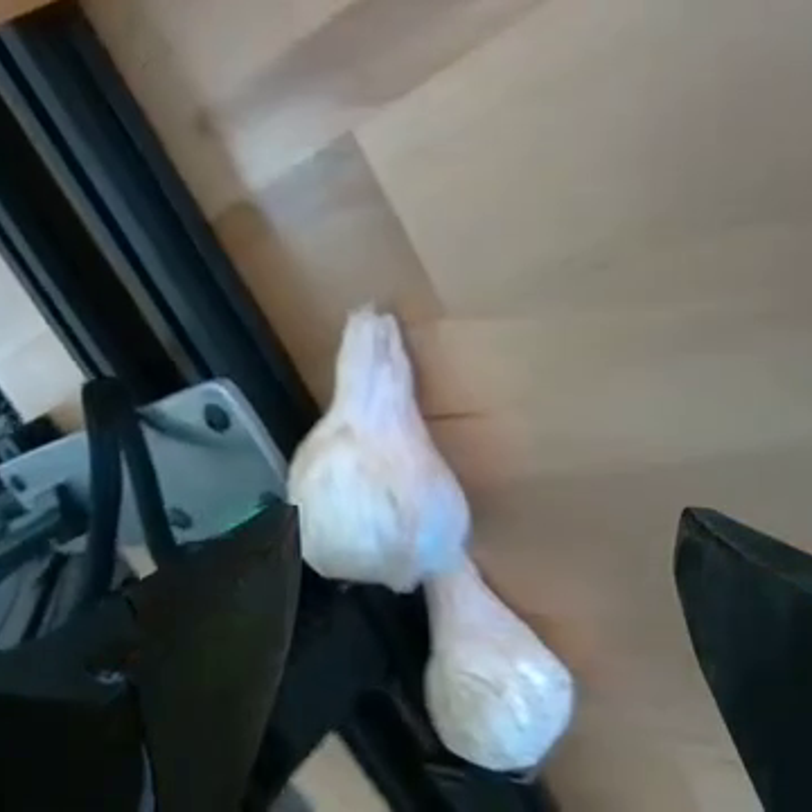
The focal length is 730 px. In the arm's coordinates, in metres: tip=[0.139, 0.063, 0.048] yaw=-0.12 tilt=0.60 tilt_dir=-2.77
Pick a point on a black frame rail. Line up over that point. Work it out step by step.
Black frame rail: pixel (19, 104)
Where the gripper would land: (607, 345)
Offset right in the image ~ -0.156 m
Offset up in the image ~ 0.037 m
Image right, in the arm's axes = (cos(yaw), sin(yaw)) = (cos(-0.12), sin(-0.12)) = (0.993, -0.120)
Image up, in the arm's axes = (-sin(yaw), cos(yaw)) = (0.120, 0.993)
Move = offset right * image right + offset up * image up = -0.156 * (0.993, -0.120) + 0.037 * (0.120, 0.993) = (-0.150, 0.055) m
New position = tip + move = (0.139, 0.063) + (-0.150, 0.055) = (-0.011, 0.118) m
Distance to move = sqrt((-0.150)**2 + 0.055**2) = 0.160 m
Already lined up (within 0.02 m)? 0.160 >= 0.02, so no
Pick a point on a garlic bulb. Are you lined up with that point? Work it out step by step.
Garlic bulb: pixel (375, 492)
Where the gripper would land: (607, 345)
Offset right in the image ~ -0.043 m
Offset up in the image ~ -0.041 m
Image right, in the arm's axes = (cos(yaw), sin(yaw)) = (cos(-0.12), sin(-0.12)) = (0.993, -0.120)
Image up, in the arm's axes = (-sin(yaw), cos(yaw)) = (0.120, 0.993)
Move = offset right * image right + offset up * image up = -0.043 * (0.993, -0.120) + (-0.041) * (0.120, 0.993) = (-0.048, -0.036) m
New position = tip + move = (0.139, 0.063) + (-0.048, -0.036) = (0.091, 0.027) m
Distance to move = sqrt((-0.048)**2 + (-0.036)**2) = 0.060 m
Lined up (within 0.02 m)? 0.060 >= 0.02, so no
